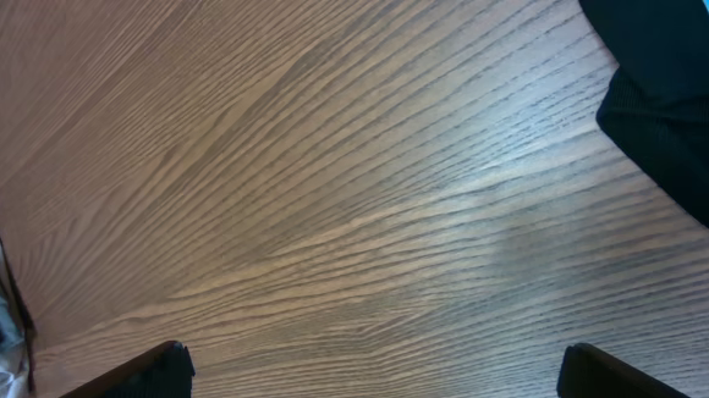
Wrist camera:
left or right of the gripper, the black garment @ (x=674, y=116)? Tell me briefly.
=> The black garment @ (x=674, y=116) lies to the gripper's right.
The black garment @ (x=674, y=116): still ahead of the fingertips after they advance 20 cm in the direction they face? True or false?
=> false
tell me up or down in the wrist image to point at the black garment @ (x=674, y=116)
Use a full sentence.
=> In this camera frame, the fingers aim at the black garment @ (x=674, y=116) once they move up.
